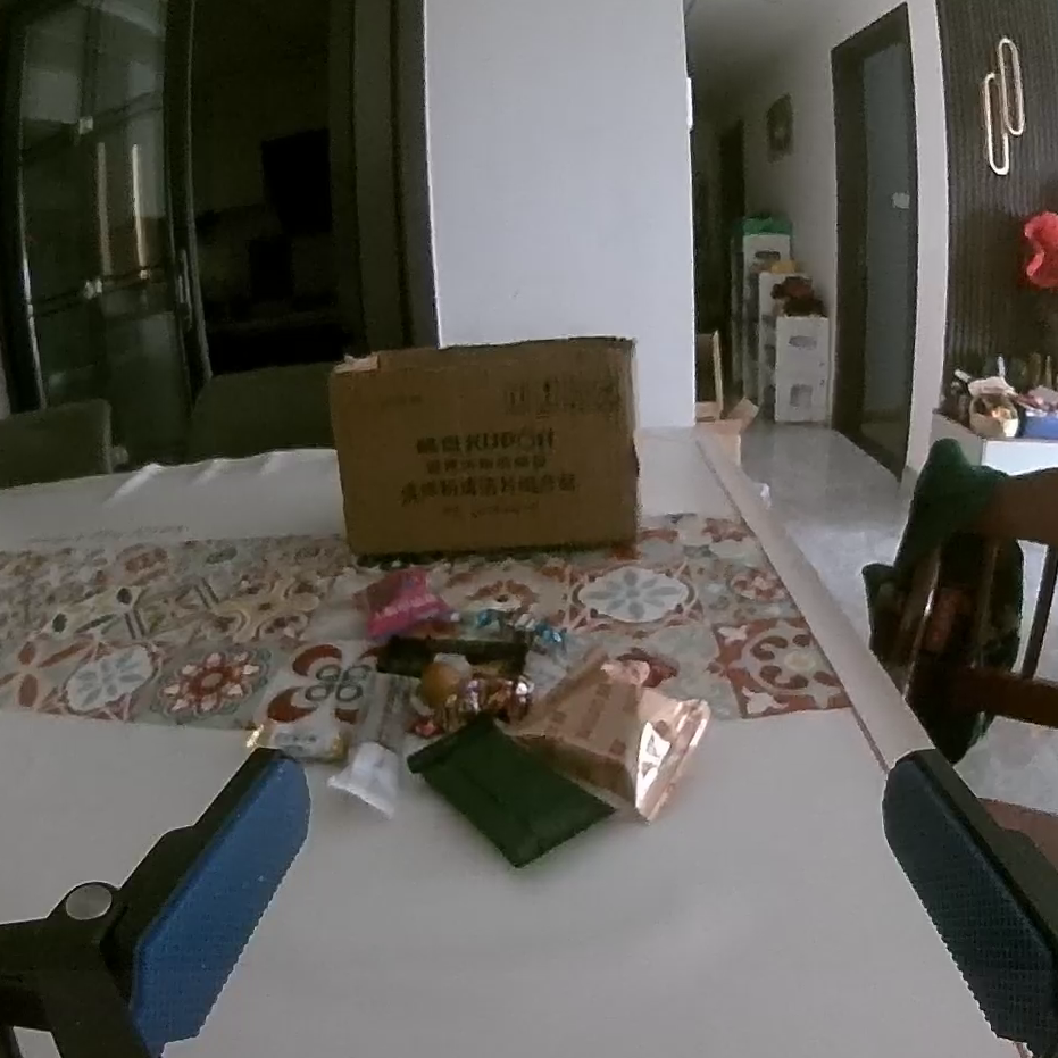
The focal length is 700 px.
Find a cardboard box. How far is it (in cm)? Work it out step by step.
Pixel: (484, 455)
Edge pixels: (336, 457), (636, 439)
Size in pixels = √((636 - 336)² + (457 - 439)²) = 301 px
Physical size ≈ 22.8 cm
Depth = focal length · physical size / size in pixels = 700 · 22.8 / 301 = 53.0 cm
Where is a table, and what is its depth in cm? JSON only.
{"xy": [588, 955], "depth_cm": 22.7}
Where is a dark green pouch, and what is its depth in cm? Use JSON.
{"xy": [514, 790], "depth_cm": 29.5}
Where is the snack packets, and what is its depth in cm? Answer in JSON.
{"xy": [608, 727], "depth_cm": 30.6}
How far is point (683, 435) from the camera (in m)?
0.842
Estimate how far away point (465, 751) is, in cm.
31.8
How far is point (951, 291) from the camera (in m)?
2.241
